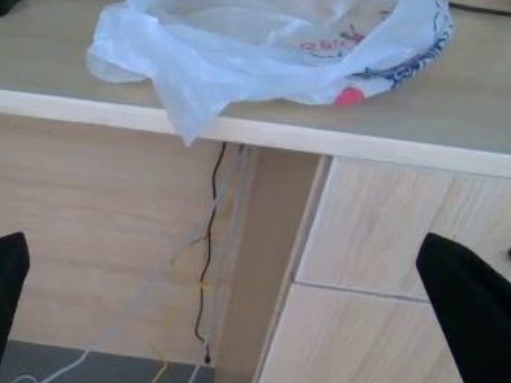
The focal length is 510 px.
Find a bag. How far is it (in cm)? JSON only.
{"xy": [285, 24], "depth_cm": 48.6}
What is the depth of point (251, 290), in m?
0.726
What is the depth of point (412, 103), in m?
0.418
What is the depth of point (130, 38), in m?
0.344
